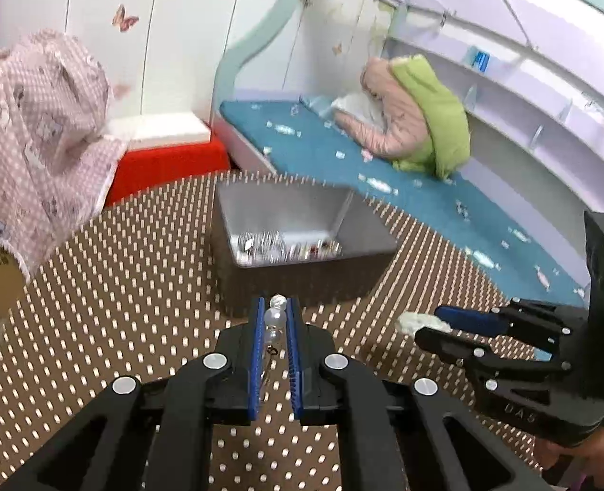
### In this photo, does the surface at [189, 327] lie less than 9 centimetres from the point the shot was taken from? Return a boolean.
False

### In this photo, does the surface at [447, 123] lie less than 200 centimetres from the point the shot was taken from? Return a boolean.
True

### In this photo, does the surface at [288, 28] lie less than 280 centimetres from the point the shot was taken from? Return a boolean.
True

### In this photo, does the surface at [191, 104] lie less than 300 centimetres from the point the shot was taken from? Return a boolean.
True

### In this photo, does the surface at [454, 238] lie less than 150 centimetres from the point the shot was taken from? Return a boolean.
True

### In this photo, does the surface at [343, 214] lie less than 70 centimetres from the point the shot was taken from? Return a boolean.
True

